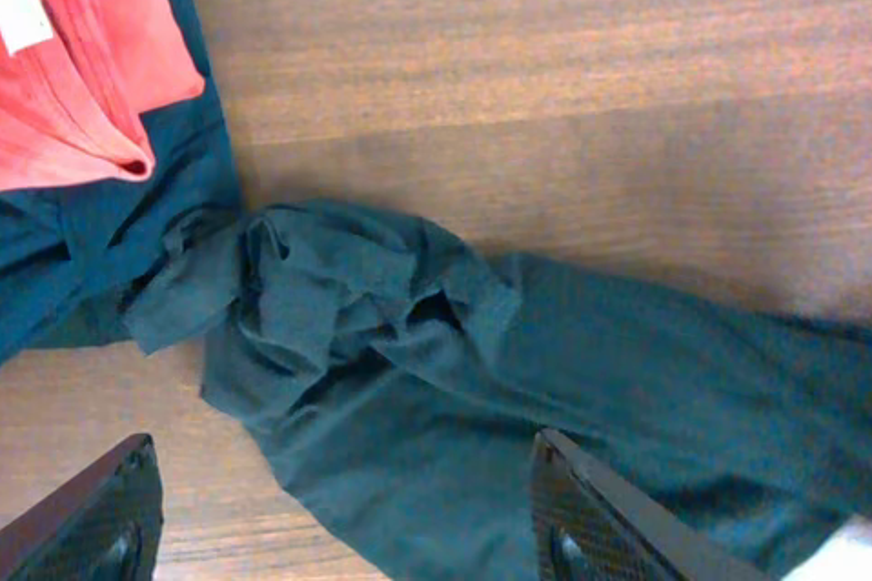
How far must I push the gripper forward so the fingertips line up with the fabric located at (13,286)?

22.0 cm forward.

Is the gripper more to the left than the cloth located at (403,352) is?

Yep

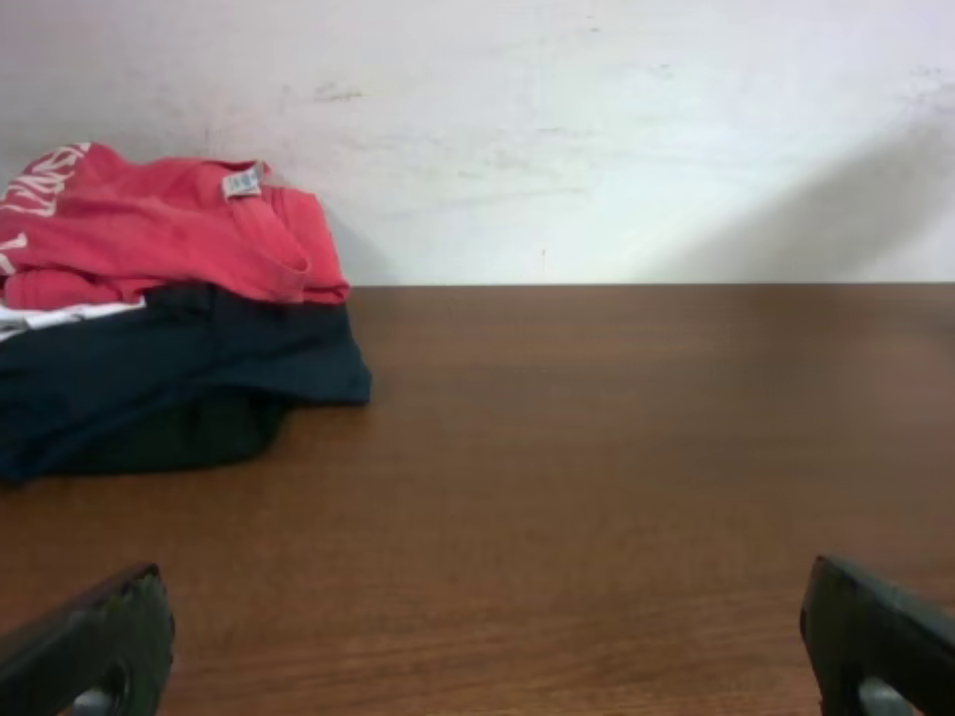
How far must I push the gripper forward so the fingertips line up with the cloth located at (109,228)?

31.7 cm forward.

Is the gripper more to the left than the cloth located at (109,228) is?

Nope

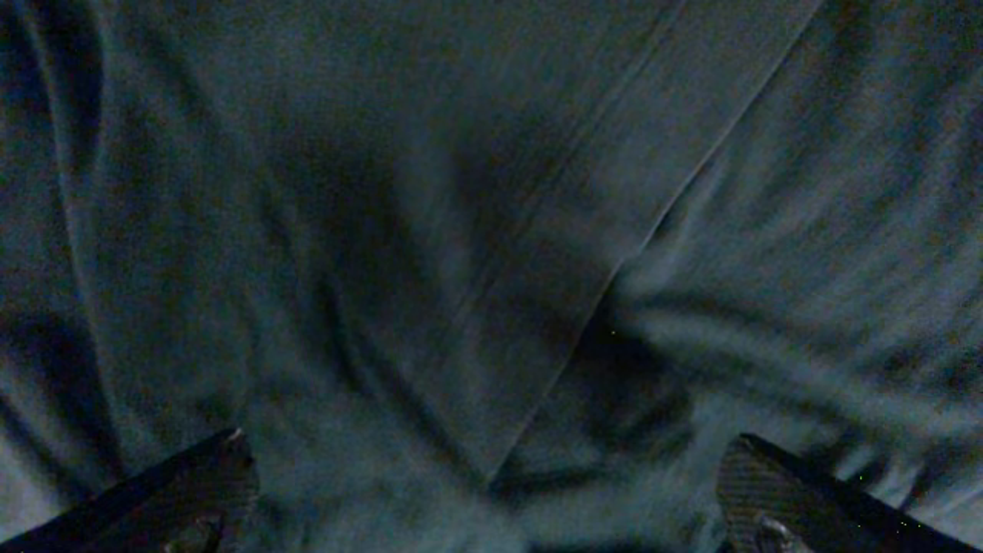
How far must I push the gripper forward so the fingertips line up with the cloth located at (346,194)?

3.4 cm forward.

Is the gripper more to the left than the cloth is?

Nope

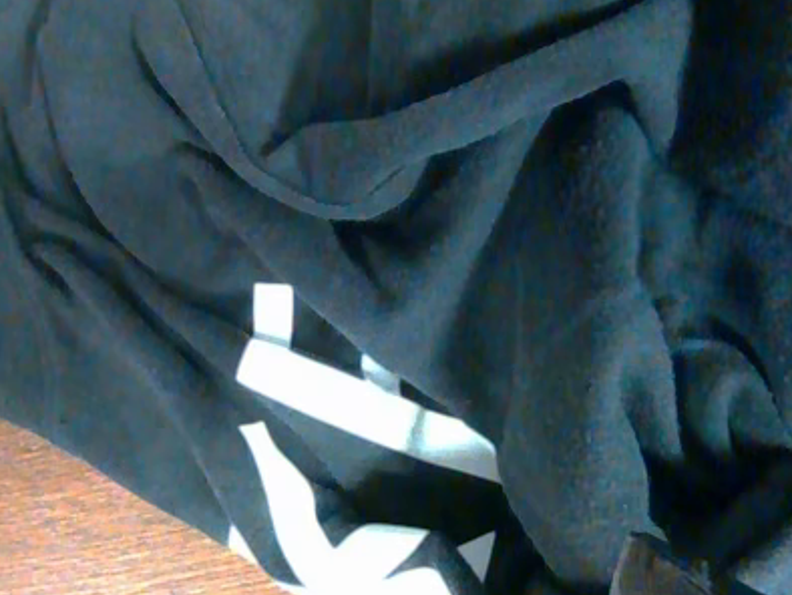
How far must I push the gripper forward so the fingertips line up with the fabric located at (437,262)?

7.4 cm forward.

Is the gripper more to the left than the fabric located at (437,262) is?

Yep

